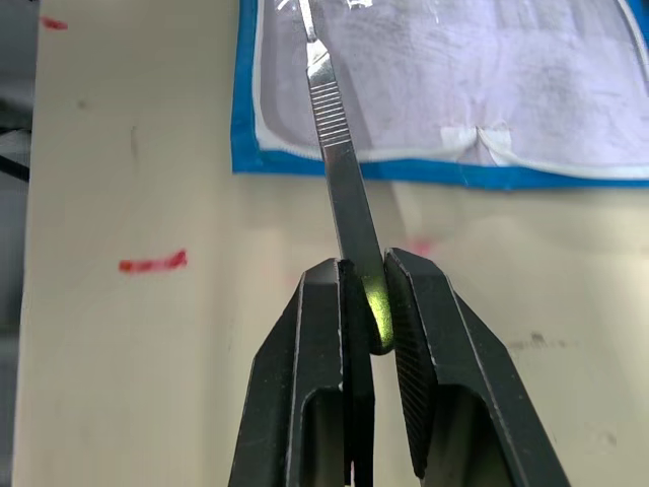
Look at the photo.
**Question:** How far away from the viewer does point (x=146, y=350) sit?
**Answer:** I'd say 11.8 cm.

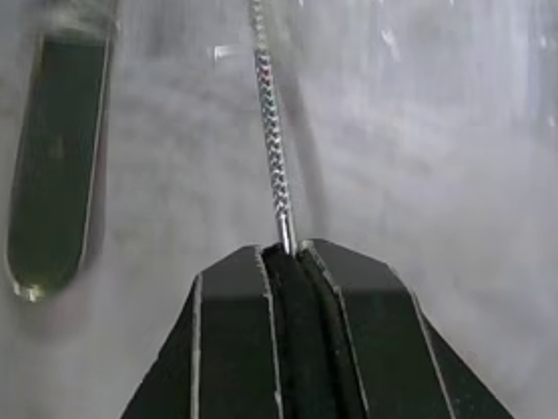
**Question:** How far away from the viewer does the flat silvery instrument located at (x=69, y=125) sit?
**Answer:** I'd say 11.1 cm.

